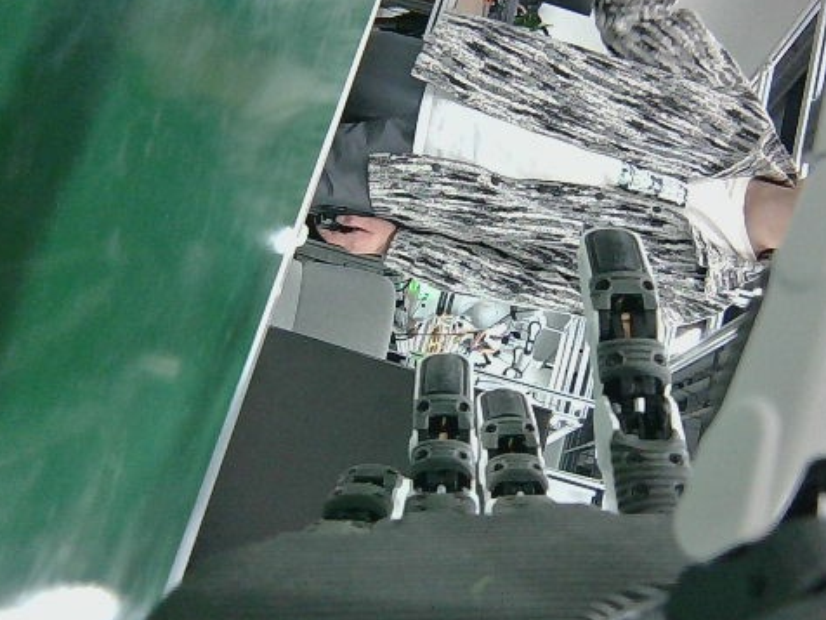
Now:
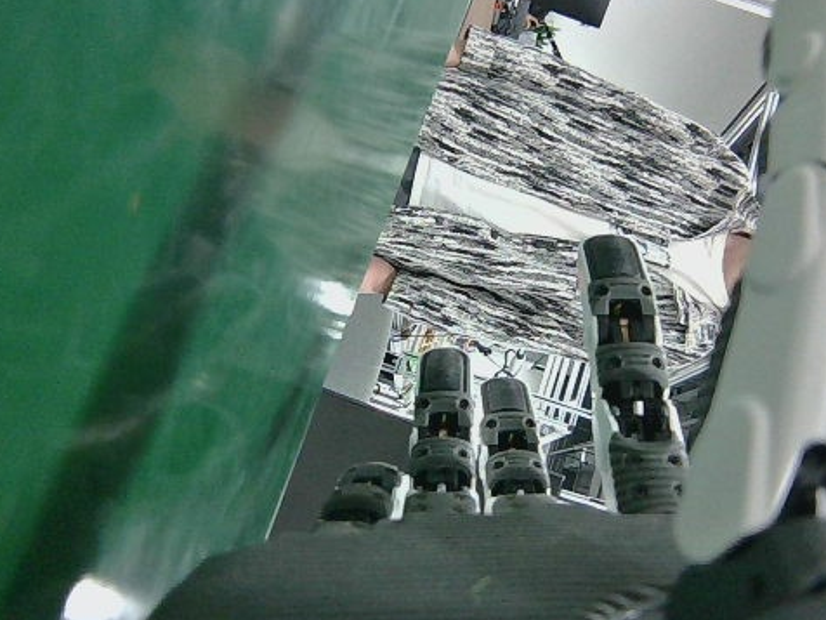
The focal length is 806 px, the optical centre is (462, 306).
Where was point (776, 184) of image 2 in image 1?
moved
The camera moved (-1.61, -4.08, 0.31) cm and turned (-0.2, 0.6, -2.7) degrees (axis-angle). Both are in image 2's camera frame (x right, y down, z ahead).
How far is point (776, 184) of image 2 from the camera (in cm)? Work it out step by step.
Match in image 1: it moved, so can't triangulate
Estimated depth ≈ 8.8 cm
